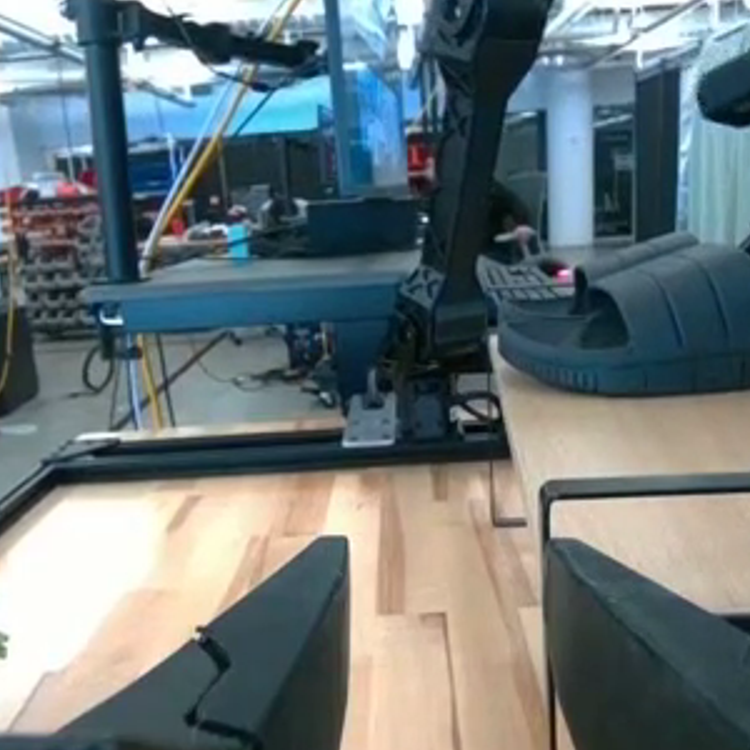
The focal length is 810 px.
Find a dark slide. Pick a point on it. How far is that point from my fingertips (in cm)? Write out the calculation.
Where the fingertips would meet: pixel (449, 571), depth: about 11.0 cm
Dark slide: pixel (681, 331), depth: about 40.4 cm
Ahead = object depth - fingertip depth = 40.4 - 11.0 = 29.4 cm
Right of the fingertips: about 14.3 cm
Down from the fingertips: about -6.9 cm
Distance = sqrt(ahead^2 + right^2 + down^2) = sqrt(29.4^2 + 14.3^2 + (-6.9)^2) = 33.4 cm
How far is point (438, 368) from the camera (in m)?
0.750
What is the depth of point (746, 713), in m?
0.061
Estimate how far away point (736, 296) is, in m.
0.406
